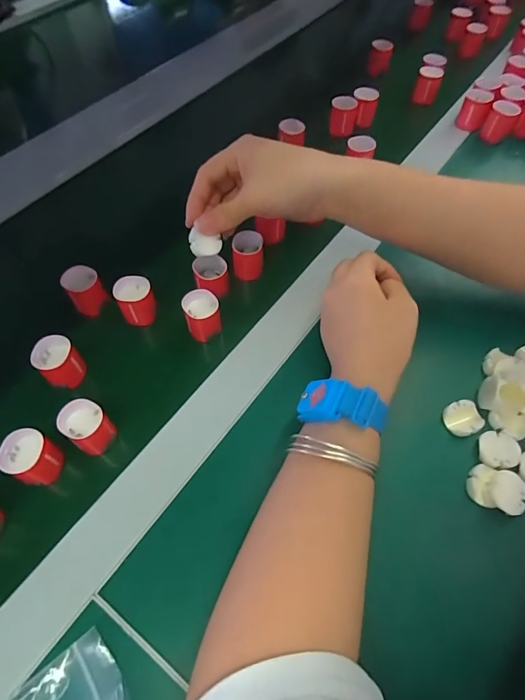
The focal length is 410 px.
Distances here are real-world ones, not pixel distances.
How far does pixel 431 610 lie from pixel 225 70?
0.688 m

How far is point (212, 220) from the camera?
0.328 metres

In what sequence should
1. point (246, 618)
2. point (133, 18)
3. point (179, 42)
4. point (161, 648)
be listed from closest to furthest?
1. point (246, 618)
2. point (161, 648)
3. point (133, 18)
4. point (179, 42)

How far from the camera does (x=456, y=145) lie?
1.658 feet

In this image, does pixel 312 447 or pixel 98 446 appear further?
pixel 98 446

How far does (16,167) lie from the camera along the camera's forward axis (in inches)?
18.77

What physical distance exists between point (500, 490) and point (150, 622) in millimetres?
239

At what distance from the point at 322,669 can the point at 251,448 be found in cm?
13.6

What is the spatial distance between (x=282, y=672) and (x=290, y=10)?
0.876m

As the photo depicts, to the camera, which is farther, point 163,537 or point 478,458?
point 478,458

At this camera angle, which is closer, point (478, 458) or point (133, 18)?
point (478, 458)

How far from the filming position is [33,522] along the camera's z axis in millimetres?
310

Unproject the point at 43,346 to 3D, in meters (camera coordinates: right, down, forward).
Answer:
(-0.172, -0.003, 0.320)

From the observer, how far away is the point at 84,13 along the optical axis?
775 mm

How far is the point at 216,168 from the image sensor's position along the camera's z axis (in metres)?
0.320

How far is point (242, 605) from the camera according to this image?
20.1 centimetres

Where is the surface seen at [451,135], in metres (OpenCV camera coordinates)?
(0.235, -0.267, 0.508)

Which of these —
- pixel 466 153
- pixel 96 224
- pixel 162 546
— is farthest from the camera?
pixel 96 224

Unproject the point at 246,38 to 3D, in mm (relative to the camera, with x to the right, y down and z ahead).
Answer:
(-25, -487, 637)

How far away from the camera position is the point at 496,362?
0.322m

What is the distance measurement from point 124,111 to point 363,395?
509 millimetres

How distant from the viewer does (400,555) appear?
268 millimetres

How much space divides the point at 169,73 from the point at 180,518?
1.934ft
